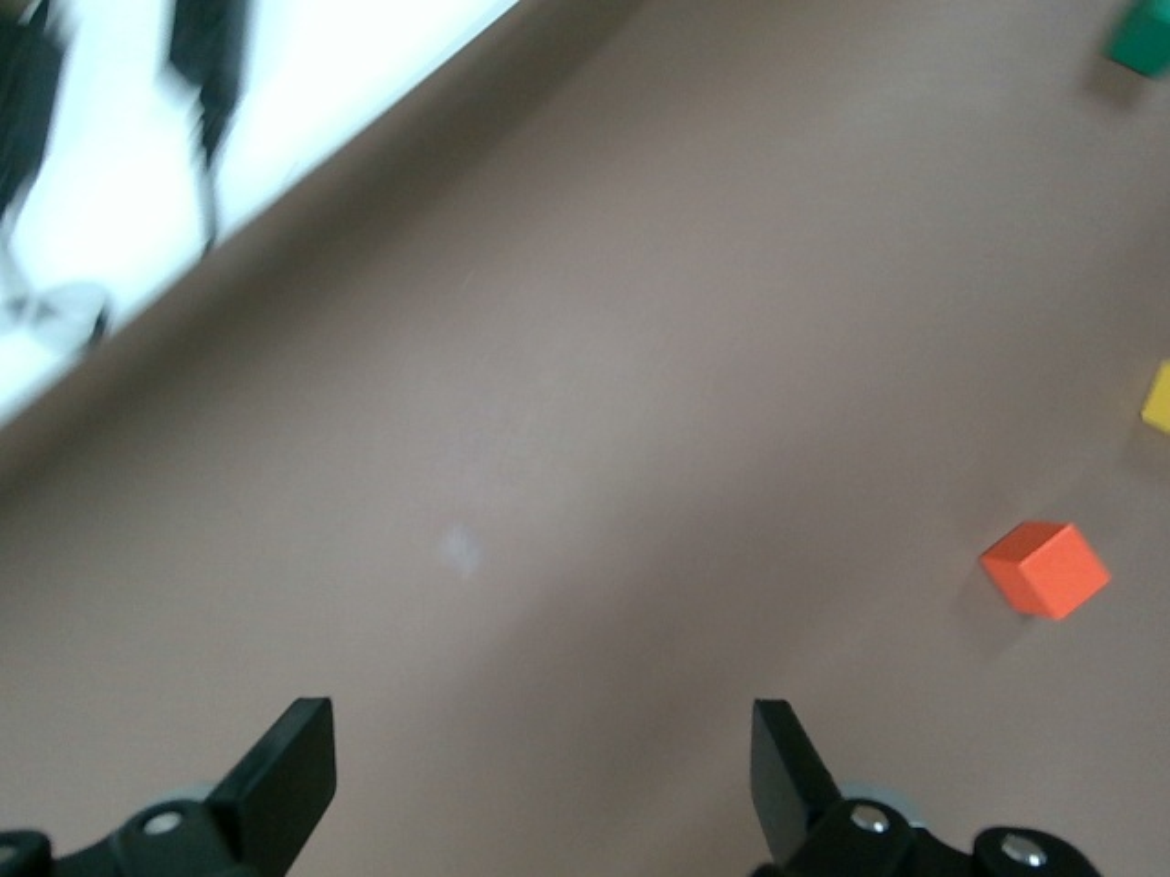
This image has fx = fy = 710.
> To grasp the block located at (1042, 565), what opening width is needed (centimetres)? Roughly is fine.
6cm
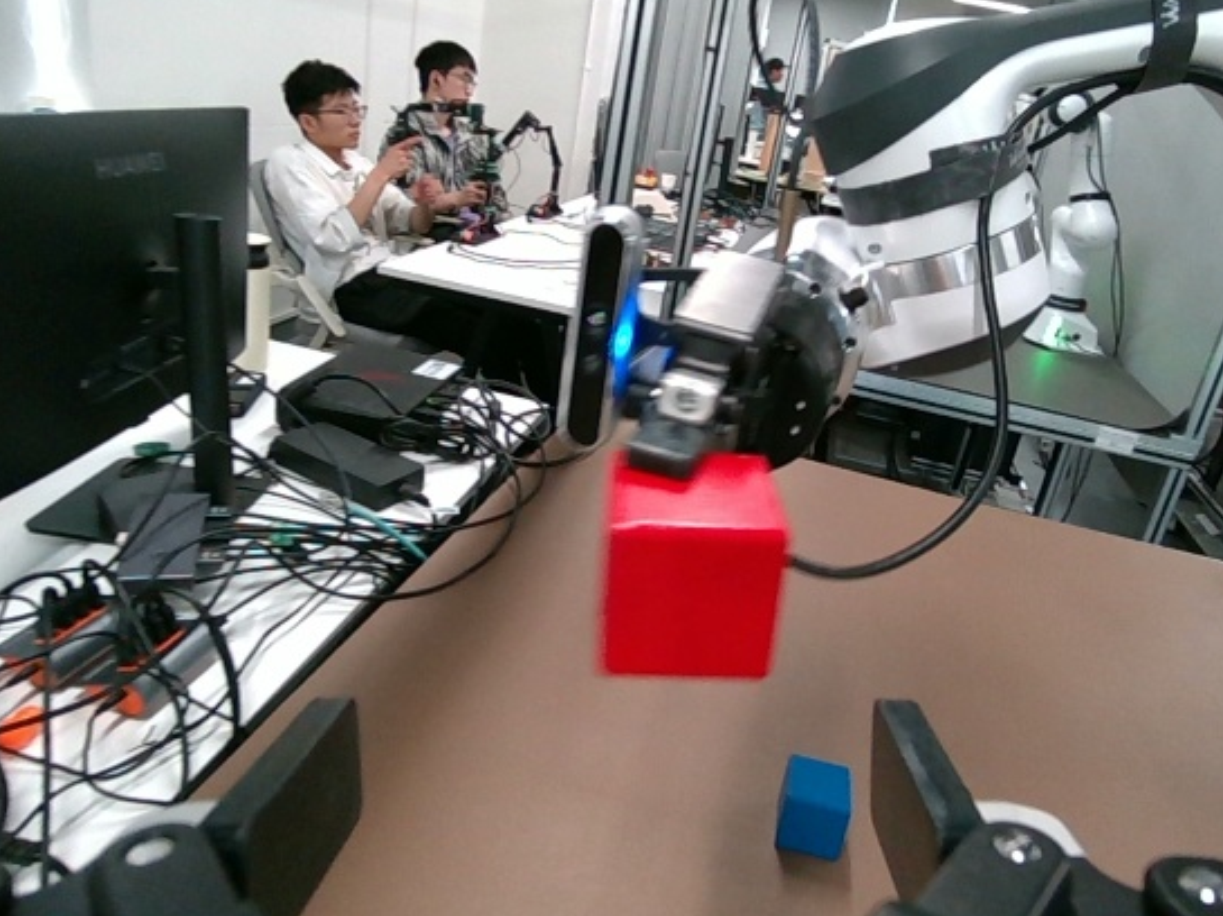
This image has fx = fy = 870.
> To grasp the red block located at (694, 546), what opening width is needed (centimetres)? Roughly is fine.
7cm
